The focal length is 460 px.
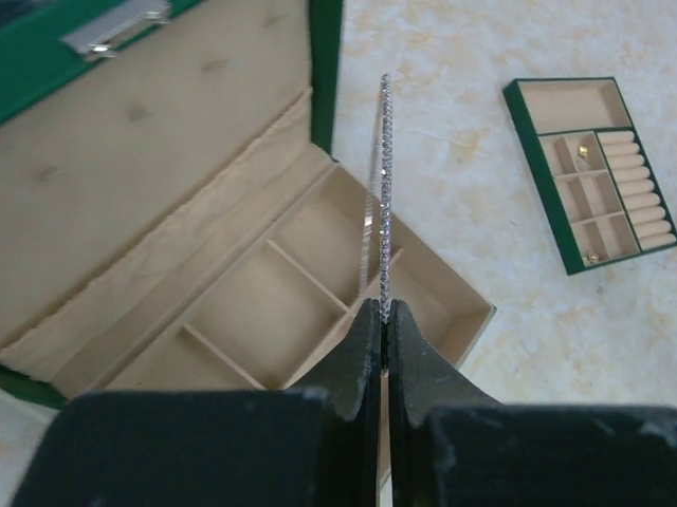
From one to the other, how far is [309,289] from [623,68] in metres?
0.521

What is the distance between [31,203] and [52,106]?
0.040m

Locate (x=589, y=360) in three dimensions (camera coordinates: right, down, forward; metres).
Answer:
(0.246, 0.106, 0.423)

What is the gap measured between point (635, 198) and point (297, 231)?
0.378 meters

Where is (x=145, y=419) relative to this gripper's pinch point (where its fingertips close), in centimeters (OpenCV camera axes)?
(-3.0, -0.7, -11.4)

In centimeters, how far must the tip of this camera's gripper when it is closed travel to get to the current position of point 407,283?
24.5

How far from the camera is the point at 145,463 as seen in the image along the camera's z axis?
0.032 metres

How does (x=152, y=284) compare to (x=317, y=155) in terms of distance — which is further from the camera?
(x=317, y=155)

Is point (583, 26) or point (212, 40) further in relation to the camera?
point (583, 26)

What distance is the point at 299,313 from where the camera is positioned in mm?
358

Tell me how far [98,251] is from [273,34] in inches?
5.30

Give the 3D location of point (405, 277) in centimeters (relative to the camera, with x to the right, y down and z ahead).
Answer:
(5.8, 2.0, 39.0)

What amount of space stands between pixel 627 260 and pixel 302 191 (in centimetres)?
37.7

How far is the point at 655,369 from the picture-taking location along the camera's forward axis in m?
0.442

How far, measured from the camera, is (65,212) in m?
0.192

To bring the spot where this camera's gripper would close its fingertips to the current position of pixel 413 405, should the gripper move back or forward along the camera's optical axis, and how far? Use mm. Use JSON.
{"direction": "back", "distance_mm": 79}

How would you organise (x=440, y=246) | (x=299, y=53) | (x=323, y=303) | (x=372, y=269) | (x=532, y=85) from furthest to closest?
(x=532, y=85)
(x=440, y=246)
(x=372, y=269)
(x=323, y=303)
(x=299, y=53)

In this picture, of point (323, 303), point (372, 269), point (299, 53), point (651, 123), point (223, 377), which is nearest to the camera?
point (299, 53)

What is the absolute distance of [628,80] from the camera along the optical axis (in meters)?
0.556

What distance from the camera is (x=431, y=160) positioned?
0.437 metres

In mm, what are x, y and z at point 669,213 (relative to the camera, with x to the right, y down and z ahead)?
(374, -45, 477)

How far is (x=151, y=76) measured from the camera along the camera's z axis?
18.5cm

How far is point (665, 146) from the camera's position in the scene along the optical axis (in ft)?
1.775

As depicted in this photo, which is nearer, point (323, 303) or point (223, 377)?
point (223, 377)

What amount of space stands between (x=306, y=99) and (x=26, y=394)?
0.214 m

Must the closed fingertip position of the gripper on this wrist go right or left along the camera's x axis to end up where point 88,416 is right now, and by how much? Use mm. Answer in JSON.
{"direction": "left", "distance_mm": 34}

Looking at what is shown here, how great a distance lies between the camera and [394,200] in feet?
1.359
